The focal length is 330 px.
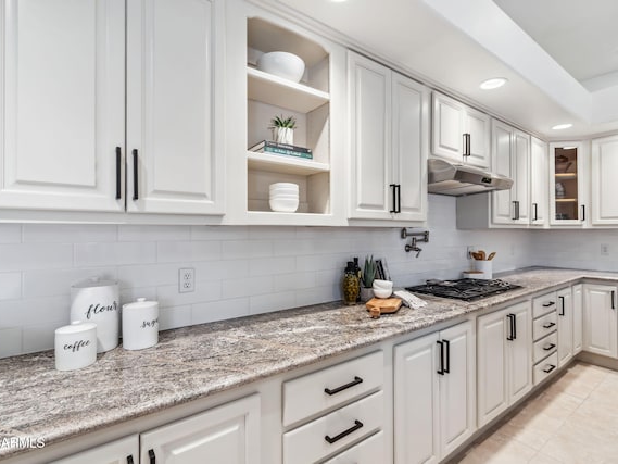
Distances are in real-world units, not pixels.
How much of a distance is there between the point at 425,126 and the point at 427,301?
44.0 inches

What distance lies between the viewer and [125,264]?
4.60 ft

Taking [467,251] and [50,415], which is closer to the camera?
[50,415]

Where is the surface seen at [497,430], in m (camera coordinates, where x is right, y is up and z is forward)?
(1.28, -1.34, 2.20)

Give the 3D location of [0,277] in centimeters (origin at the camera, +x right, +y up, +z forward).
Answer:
(-108, -16, 118)

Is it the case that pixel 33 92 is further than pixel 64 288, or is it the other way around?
pixel 64 288

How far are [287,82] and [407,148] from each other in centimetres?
87

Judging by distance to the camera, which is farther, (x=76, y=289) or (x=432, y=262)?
(x=432, y=262)

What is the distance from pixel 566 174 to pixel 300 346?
3.71 m

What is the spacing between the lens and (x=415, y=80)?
2.09 metres

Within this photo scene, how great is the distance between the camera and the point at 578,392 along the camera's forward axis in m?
2.69

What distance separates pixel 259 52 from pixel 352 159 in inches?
29.7

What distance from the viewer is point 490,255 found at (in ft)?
9.48

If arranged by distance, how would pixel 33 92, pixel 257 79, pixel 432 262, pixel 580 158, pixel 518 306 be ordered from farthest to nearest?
pixel 580 158 → pixel 432 262 → pixel 518 306 → pixel 257 79 → pixel 33 92

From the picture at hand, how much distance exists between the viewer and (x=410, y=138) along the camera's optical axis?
2.03 metres

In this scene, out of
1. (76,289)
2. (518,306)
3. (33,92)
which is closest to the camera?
(33,92)

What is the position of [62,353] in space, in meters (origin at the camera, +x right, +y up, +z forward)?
(-0.78, -0.39, 1.06)

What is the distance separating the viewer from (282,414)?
1.14 meters

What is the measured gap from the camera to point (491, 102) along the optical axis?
2531 mm

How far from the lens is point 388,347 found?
4.87ft

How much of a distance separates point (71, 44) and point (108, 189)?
0.46 m

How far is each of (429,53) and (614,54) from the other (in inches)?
101

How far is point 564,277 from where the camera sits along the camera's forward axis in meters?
3.08
